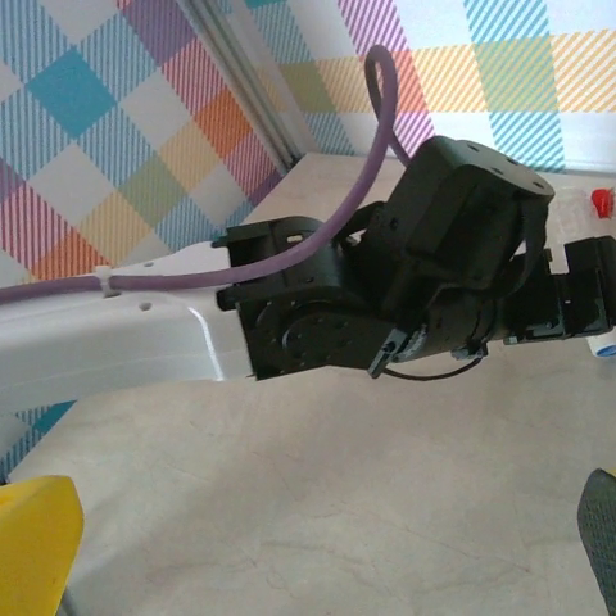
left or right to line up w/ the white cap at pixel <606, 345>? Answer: Right.
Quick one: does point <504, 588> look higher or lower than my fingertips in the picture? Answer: Lower.
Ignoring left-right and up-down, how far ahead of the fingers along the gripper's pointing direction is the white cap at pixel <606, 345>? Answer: 298 mm.
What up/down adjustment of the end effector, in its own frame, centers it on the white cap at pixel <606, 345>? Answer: 141 mm down.
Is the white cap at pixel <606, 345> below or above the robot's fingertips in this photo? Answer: Above.
